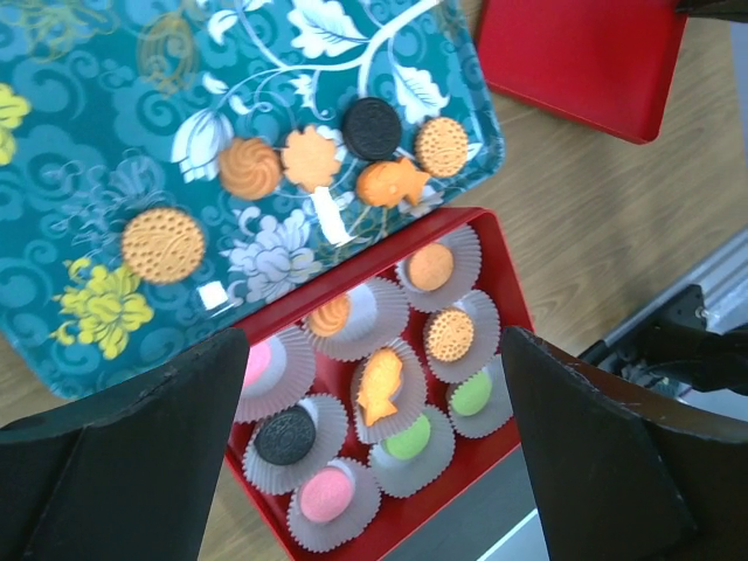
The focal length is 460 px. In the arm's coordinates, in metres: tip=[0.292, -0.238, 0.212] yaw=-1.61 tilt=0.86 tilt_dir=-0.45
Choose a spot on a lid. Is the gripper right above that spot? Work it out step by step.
Lid: pixel (573, 59)
Where the gripper would land: (258, 281)
Error right in the image: about 0.289 m
Error up in the image: about 0.192 m
Image right, in the arm's axes = (cos(yaw), sin(yaw)) = (cos(-1.61), sin(-1.61)) = (-0.039, -0.999)
Image up, in the arm's axes = (-sin(yaw), cos(yaw)) = (0.999, -0.039)
Move = error right * image right + error up * image up = 0.289 * (-0.039, -0.999) + 0.192 * (0.999, -0.039) = (0.181, -0.296) m
Goal = tip + move = (0.292, -0.238) + (0.181, -0.296) = (0.473, -0.534) m
Length of the move = sqrt(0.181^2 + (-0.296)^2) = 0.347 m
Lined up (within 0.02 m)? 0.347 >= 0.02, so no
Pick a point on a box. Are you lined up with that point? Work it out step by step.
Box: pixel (501, 304)
Where the gripper would land: (258, 281)
Error right in the image: about 0.200 m
Error up in the image: about -0.027 m
Image right, in the arm's axes = (cos(yaw), sin(yaw)) = (cos(-1.61), sin(-1.61)) = (-0.039, -0.999)
Image up, in the arm's axes = (-sin(yaw), cos(yaw)) = (0.999, -0.039)
Move = error right * image right + error up * image up = 0.200 * (-0.039, -0.999) + (-0.027) * (0.999, -0.039) = (-0.035, -0.199) m
Goal = tip + move = (0.292, -0.238) + (-0.035, -0.199) = (0.257, -0.437) m
Length of the move = sqrt((-0.035)^2 + (-0.199)^2) = 0.202 m
Lined up (within 0.02 m)? 0.202 >= 0.02, so no
